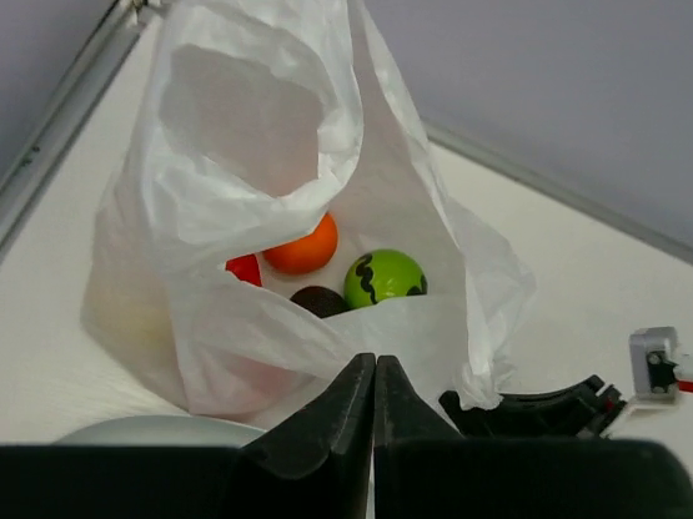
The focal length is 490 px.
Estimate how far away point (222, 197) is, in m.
0.215
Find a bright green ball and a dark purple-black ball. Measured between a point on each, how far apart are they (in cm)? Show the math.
Bright green ball: pixel (383, 277), depth ≈ 46.6 cm
Dark purple-black ball: pixel (320, 301), depth ≈ 45.7 cm
Offset across the image ≈ 6.3 cm
Depth offset = 46.6 - 45.7 = 0.9 cm
Total distance = √(offset across the image² + depth offset²) = √(6.3² + 0.9²) = 6.4 cm
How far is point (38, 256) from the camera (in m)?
0.429
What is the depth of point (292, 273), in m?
0.494
